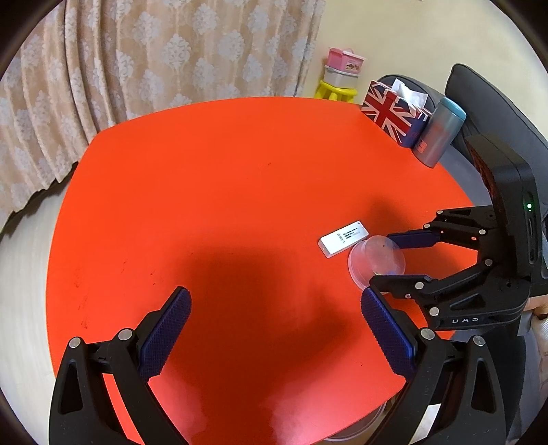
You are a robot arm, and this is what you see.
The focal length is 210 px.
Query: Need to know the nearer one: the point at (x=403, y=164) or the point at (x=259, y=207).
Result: point at (x=259, y=207)
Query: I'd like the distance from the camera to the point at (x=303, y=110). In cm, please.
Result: 38.2
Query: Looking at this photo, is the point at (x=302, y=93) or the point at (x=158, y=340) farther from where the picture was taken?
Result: point at (x=302, y=93)
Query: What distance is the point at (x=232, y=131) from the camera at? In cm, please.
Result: 29.8
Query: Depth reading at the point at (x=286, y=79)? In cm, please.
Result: 107.4
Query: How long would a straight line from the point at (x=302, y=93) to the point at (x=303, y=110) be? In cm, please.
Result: 113.7
